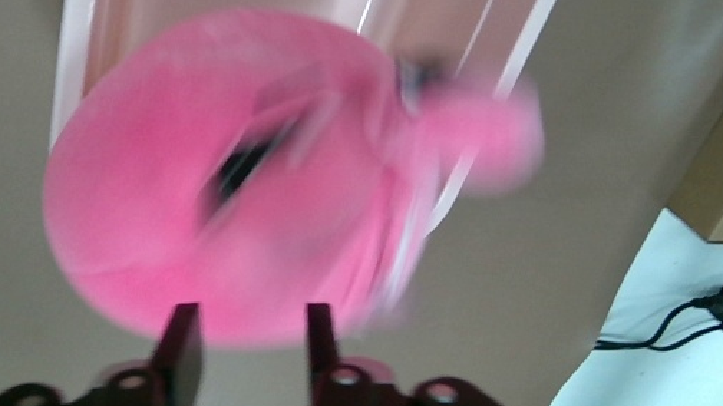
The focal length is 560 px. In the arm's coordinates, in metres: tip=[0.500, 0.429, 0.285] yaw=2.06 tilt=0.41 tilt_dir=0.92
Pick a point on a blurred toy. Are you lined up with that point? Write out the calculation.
Blurred toy: at (243, 185)
Going straight down, the gripper lands at: (249, 316)
Offset right in the image ≈ 0.003 m
Offset up in the image ≈ 0.025 m
Image right, in the arm's axes = (cos(yaw), sin(yaw)) = (cos(2.06), sin(2.06)) = (-0.470, 0.883)
Image up, in the arm's axes = (-sin(yaw), cos(yaw)) = (-0.883, -0.470)
Move = offset right · image right + offset up · image up = 0.003 · (-0.470, 0.883) + 0.025 · (-0.883, -0.470) = (-0.023, -0.009) m
Target = tip + move = (0.500, 0.429) + (-0.023, -0.009) = (0.477, 0.420) m
Length of the move = √((-0.023)² + (-0.009)²) = 0.025 m
Lined up (within 0.02 m)? 0.025 ≥ 0.02, so no
